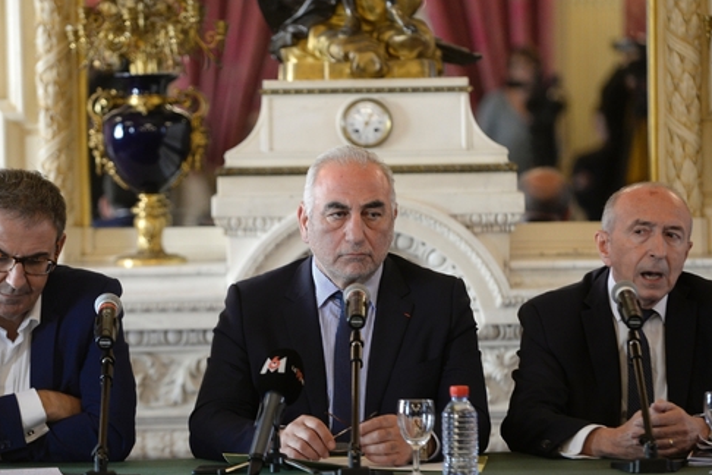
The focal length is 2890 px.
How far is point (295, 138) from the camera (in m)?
12.5

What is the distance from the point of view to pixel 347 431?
694cm

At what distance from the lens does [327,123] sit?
1249 centimetres

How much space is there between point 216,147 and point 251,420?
23.8 feet

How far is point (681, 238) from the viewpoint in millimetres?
7568

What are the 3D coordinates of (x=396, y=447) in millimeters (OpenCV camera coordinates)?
(89, 463, 6369)

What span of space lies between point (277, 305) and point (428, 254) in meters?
4.53

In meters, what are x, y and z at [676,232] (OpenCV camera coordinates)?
(0.83, -0.01, 7.54)

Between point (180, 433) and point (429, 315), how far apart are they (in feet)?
15.2

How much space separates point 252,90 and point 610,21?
5.90 ft

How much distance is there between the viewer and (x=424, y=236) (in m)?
11.8

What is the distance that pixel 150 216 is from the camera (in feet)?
44.0

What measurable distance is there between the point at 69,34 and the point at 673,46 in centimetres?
288

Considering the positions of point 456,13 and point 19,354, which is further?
point 456,13

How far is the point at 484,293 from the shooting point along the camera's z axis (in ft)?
38.4

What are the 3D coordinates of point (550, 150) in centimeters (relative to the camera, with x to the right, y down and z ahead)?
(96, -43, 1426)

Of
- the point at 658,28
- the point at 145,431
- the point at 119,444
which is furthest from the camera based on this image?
the point at 658,28

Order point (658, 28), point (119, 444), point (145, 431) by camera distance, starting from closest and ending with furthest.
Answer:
point (119, 444) < point (145, 431) < point (658, 28)

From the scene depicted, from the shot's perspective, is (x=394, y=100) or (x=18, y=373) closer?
(x=18, y=373)

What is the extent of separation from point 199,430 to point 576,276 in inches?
219

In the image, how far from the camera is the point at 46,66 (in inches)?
539

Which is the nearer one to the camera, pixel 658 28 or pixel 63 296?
pixel 63 296

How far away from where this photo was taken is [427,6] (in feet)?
47.3
